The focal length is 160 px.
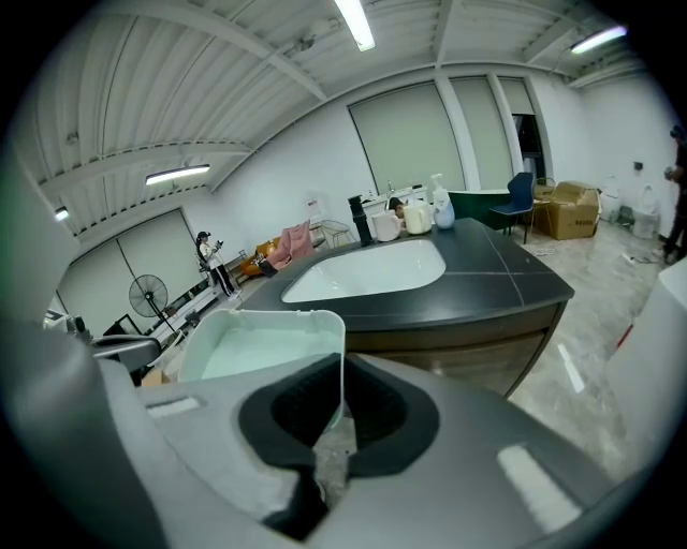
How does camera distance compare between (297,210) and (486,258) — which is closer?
(486,258)

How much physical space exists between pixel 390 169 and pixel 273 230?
2791 millimetres

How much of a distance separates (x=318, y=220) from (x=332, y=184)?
71.5 centimetres

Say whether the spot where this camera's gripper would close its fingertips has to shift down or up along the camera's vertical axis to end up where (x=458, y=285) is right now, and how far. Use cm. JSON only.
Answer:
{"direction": "up", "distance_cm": 3.4}

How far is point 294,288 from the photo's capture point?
486 millimetres

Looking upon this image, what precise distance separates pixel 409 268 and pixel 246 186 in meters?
4.266

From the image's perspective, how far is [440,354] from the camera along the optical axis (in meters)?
0.229

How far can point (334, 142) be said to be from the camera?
2393mm

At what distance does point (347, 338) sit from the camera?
0.259m

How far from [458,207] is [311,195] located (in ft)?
8.333

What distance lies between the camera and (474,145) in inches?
70.88

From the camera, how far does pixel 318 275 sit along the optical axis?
0.592 metres

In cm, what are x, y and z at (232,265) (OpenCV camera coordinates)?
(-307.8, -24.9, 389.9)

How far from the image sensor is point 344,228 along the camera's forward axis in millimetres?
3025

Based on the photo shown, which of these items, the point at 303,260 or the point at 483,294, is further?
the point at 303,260

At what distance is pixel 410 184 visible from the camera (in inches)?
97.94

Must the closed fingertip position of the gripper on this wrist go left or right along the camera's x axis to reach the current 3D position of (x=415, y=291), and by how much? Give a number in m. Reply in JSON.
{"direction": "right", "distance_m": 0.131}

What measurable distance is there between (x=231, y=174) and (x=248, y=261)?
225.8 cm

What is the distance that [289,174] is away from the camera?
2.852 m

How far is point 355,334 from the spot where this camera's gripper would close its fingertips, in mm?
148

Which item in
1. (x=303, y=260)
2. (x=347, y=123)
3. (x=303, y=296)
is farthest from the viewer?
(x=347, y=123)

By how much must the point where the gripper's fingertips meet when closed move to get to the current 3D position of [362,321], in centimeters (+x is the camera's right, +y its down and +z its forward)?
(3.4, 2.3, 14.9)

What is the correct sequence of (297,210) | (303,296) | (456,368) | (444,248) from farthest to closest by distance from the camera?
(297,210) > (303,296) > (444,248) > (456,368)

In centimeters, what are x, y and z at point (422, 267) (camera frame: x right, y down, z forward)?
(20.3, -1.8, 40.3)

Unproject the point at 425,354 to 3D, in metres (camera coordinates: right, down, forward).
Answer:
(0.134, 0.134, 0.238)

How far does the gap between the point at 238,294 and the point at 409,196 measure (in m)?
3.736

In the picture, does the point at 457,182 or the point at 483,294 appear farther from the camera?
the point at 457,182
